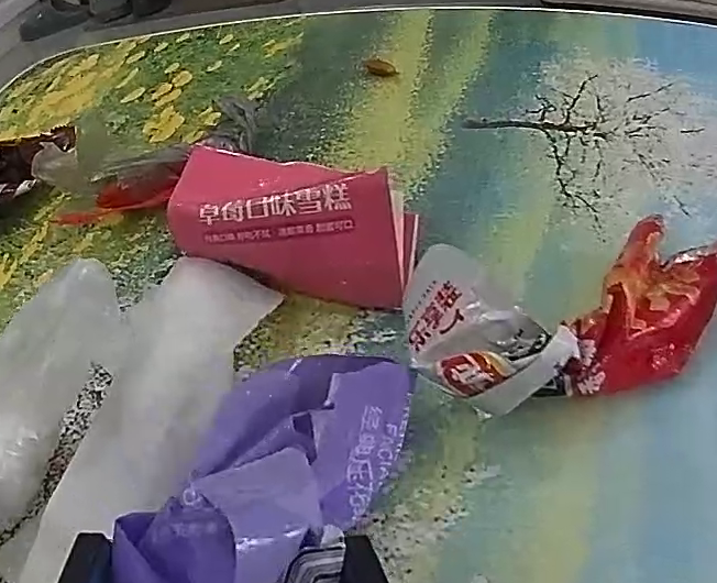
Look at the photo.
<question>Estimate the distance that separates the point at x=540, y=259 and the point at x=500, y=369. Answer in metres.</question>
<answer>approximately 0.067 metres</answer>
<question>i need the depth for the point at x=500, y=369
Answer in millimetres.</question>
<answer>approximately 153 millimetres</answer>
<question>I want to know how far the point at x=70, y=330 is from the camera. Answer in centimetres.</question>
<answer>approximately 16.4 centimetres</answer>
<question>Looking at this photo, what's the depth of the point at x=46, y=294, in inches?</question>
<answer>approximately 6.5 inches</answer>
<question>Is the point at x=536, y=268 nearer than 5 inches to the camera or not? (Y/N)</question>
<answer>N</answer>
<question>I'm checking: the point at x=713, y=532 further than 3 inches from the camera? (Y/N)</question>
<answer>Y</answer>
